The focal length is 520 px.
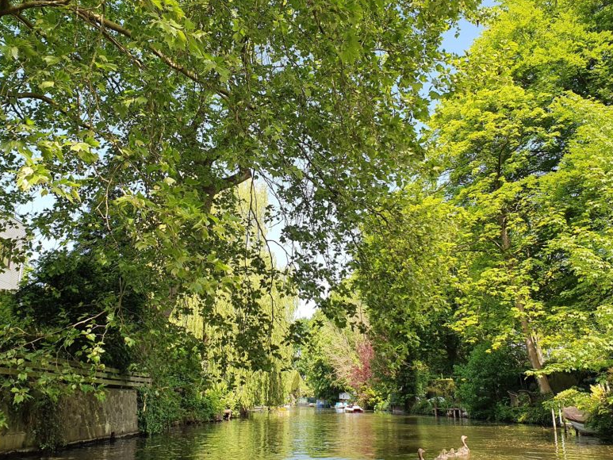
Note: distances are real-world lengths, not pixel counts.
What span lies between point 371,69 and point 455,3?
56.0 inches

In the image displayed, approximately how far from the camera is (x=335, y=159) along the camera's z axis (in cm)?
706

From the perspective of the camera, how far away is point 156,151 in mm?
5651

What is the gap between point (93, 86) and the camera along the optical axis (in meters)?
5.34

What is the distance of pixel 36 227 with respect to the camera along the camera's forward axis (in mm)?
8353

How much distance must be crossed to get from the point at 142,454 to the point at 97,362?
676 centimetres

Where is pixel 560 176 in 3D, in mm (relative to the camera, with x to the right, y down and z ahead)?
(10008, -2110, 20658)

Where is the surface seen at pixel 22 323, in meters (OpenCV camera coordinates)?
(-4.98, 1.64, 9.22)

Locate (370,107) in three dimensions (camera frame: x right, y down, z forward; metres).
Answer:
(0.75, -1.43, 6.12)

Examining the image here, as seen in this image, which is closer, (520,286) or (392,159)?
(392,159)

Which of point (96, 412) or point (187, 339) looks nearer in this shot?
point (187, 339)

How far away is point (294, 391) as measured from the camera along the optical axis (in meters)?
40.9

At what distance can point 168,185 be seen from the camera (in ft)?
13.7

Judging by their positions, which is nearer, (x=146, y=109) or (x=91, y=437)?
(x=146, y=109)

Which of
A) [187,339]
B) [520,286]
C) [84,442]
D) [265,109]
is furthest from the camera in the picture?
[520,286]

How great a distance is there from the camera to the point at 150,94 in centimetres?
556

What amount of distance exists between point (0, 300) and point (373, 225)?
9.93m

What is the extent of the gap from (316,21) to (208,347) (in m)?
5.50

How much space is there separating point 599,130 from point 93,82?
1522 centimetres

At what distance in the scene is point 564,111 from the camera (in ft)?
67.4

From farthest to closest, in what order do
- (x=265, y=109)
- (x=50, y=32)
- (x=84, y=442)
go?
1. (x=84, y=442)
2. (x=265, y=109)
3. (x=50, y=32)

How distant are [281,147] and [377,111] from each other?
132 centimetres

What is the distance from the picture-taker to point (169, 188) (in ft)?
13.8
